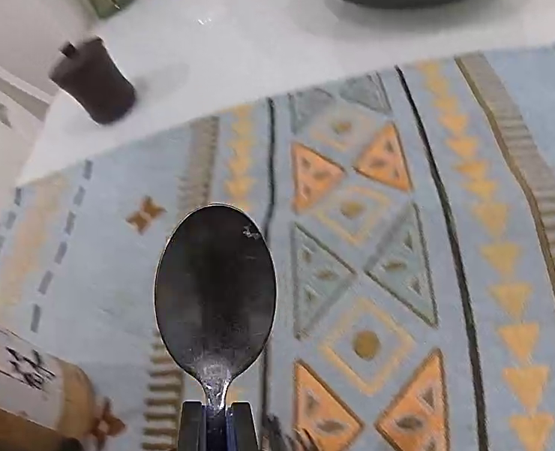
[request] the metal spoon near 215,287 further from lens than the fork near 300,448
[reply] nope
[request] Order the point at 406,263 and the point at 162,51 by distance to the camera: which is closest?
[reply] point at 406,263
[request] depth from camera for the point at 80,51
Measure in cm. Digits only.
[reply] 49.5
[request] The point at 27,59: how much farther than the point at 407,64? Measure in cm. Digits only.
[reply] 38.3
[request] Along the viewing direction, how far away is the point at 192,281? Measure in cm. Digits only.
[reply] 12.7
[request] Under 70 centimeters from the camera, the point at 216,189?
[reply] yep
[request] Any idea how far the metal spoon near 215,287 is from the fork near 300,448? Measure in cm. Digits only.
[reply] 16.5
